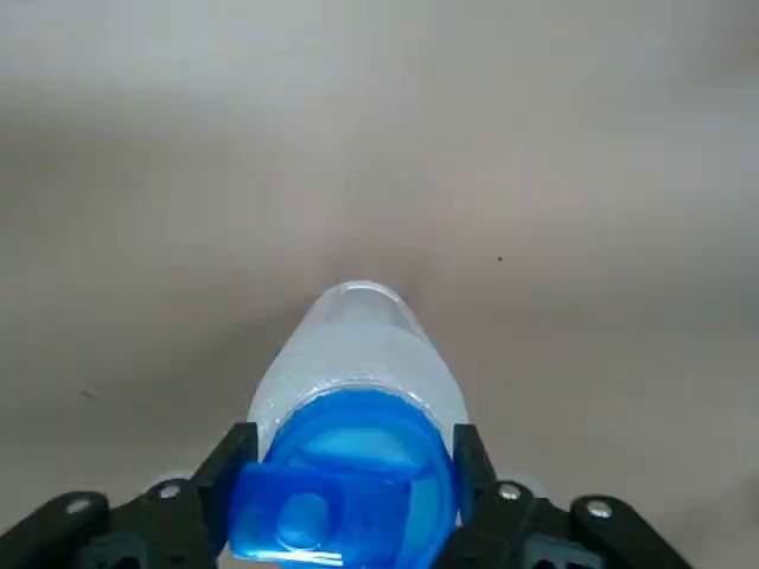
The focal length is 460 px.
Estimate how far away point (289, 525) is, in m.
0.117
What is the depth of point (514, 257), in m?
0.400
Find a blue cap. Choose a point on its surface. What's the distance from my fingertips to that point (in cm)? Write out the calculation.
Where the fingertips would meet: at (357, 440), depth ≈ 15.6 cm
Blue cap: at (351, 488), depth ≈ 12.1 cm
Forward = object depth - fingertip depth = 12.1 - 15.6 = -3.5 cm
Right of the fingertips ≈ 0.0 cm
Down from the fingertips ≈ 0.2 cm
Total distance = √(forward² + right² + down²) = √((-3.5)² + 0.0² + 0.2²) = 3.5 cm
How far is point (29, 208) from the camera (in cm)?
38.5
